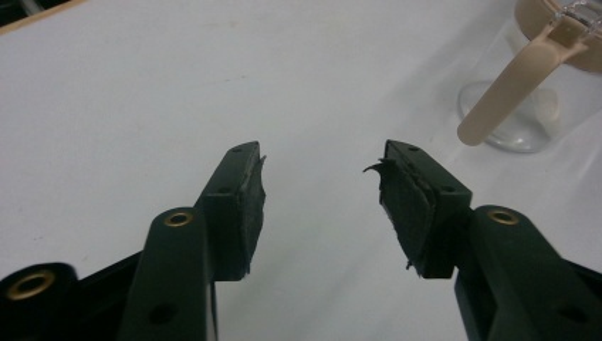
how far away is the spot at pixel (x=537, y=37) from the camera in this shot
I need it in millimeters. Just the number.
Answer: 153
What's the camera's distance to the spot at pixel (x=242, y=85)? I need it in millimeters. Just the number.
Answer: 248
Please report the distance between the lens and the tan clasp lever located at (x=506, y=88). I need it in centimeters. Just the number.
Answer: 16.0
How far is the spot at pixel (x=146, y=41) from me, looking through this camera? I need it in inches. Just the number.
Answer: 10.6
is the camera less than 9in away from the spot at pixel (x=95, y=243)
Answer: yep
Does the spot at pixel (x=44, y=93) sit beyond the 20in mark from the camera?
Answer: nope
